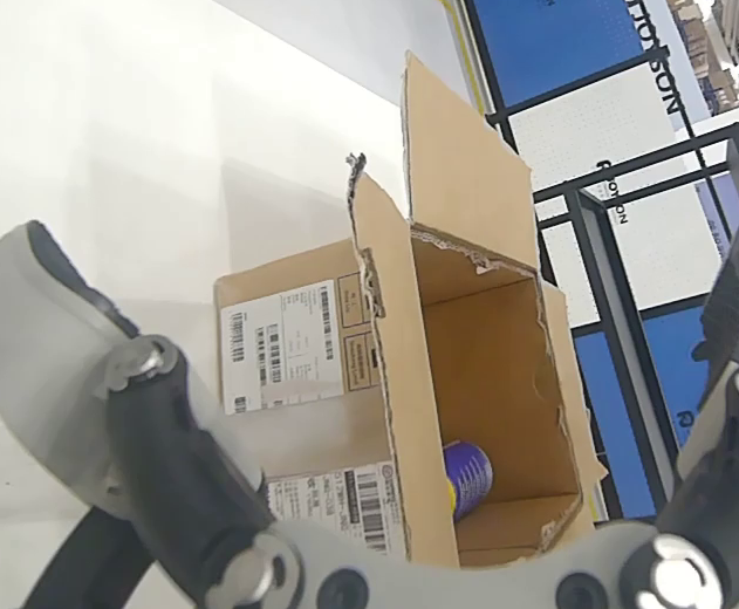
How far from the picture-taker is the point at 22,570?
11.70 inches

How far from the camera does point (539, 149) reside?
322.0 cm

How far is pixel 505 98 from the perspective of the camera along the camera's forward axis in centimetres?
330.5

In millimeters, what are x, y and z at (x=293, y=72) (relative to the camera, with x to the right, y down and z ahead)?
(-81, -237, 564)

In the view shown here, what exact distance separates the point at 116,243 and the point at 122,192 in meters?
0.035

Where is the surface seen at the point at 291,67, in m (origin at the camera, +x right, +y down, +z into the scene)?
(-0.083, -0.241, 0.562)

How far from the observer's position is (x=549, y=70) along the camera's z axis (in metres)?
3.143

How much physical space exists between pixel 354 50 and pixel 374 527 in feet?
6.958

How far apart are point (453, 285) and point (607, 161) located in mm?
2889

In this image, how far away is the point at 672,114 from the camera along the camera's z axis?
2.796 metres

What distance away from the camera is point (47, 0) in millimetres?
353

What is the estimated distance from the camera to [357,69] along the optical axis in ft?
6.971

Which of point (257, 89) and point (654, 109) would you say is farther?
point (654, 109)

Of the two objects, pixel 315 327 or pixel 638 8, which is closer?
pixel 315 327

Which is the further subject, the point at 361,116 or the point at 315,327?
the point at 361,116

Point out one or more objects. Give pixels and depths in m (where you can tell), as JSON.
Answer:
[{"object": "can", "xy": [467, 476]}, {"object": "box", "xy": [299, 326], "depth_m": 0.369}]

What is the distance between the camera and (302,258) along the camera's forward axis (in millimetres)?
374

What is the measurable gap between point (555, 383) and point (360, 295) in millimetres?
283
